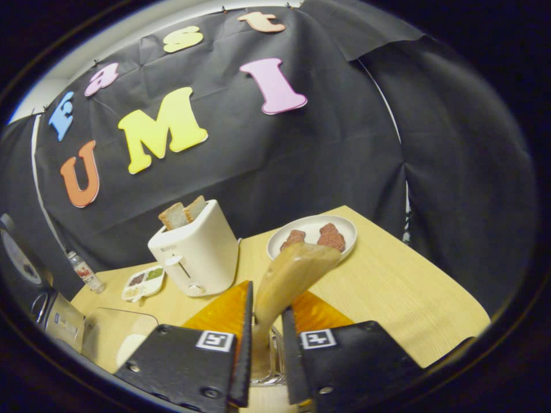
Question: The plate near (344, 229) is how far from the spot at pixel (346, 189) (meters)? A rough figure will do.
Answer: 0.31

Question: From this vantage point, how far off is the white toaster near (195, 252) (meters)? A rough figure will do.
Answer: 0.29

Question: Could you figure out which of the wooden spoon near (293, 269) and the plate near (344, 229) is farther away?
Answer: plate

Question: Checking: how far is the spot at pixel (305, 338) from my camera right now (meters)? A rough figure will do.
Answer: 0.06

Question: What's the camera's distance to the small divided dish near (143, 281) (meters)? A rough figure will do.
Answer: 0.39

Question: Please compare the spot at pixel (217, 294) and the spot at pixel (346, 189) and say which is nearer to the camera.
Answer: spot at pixel (217, 294)

